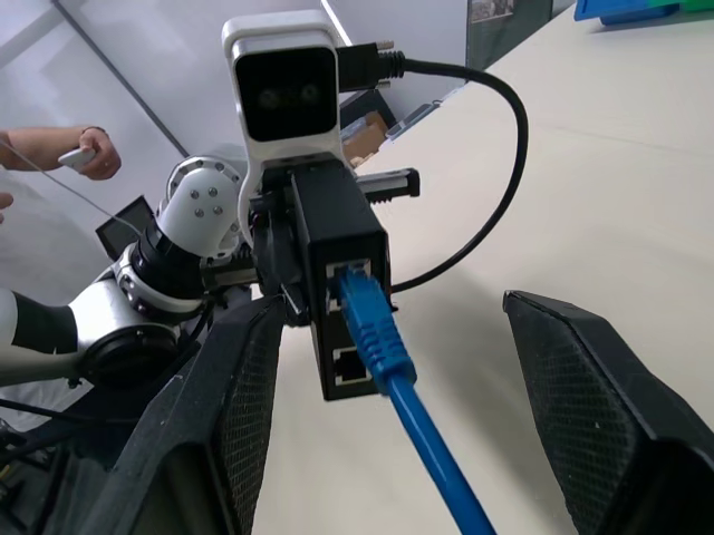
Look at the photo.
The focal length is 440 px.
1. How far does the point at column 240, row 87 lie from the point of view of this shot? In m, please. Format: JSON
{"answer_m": 0.152}
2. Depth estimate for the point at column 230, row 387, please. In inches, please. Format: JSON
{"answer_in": 2.6}
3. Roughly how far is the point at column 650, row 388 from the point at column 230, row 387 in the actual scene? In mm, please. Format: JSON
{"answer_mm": 61}
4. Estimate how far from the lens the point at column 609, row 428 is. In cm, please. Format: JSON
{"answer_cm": 6.2}
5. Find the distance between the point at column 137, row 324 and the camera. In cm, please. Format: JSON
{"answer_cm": 30.6}
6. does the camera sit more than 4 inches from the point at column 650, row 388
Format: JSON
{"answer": false}
